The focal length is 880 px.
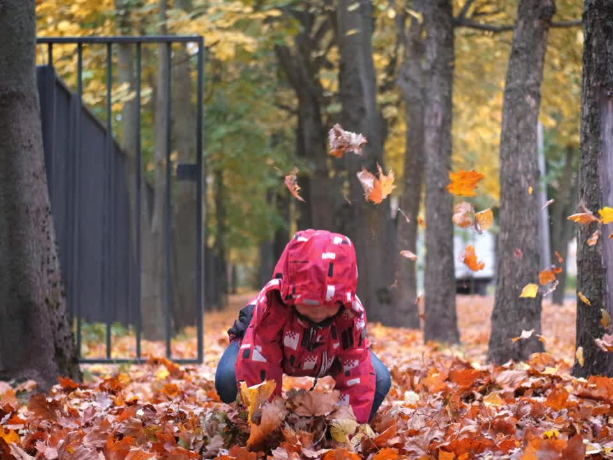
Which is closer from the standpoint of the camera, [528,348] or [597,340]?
[597,340]

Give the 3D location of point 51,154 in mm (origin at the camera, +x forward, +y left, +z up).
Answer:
(7376, 2107, 621)

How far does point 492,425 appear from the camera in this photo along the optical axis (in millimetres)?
3862

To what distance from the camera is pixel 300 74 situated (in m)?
18.2

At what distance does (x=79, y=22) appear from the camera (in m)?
13.2

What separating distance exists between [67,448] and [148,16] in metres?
12.3

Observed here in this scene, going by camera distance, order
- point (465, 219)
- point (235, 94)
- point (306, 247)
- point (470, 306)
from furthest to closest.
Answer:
point (470, 306)
point (235, 94)
point (465, 219)
point (306, 247)

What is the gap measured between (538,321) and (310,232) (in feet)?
16.1

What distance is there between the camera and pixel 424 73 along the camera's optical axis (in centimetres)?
1120

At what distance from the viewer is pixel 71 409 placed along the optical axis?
442 cm

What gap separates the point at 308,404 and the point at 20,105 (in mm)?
3040

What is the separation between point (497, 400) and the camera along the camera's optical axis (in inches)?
180

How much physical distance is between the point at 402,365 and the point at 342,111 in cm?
889

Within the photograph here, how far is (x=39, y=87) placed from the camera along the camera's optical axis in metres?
7.50

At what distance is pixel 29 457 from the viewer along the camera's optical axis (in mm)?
3496

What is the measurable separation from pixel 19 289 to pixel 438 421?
9.43 feet

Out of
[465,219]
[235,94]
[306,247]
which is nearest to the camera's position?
[306,247]

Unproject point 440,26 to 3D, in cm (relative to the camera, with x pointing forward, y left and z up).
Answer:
(1028, -157, 239)

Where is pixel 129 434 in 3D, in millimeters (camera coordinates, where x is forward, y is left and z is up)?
(3835, 764, -881)

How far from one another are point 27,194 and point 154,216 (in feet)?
25.4

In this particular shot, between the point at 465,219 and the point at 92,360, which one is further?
the point at 92,360

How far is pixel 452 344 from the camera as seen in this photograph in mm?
11129

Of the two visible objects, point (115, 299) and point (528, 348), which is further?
point (115, 299)
